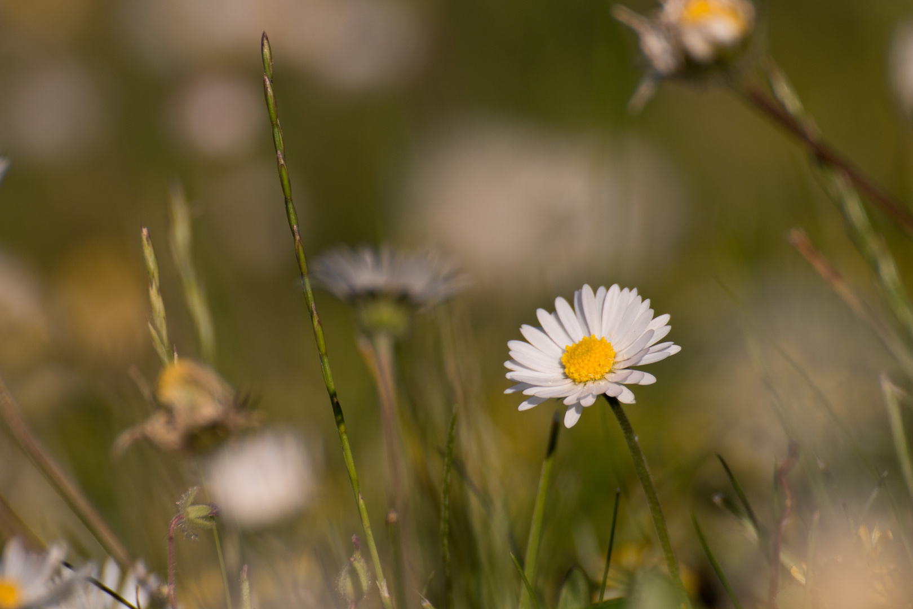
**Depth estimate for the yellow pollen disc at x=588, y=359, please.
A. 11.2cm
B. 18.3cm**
A.

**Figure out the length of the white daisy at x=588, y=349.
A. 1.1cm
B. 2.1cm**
B.

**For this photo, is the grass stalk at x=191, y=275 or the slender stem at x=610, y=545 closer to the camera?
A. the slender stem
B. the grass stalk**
A.

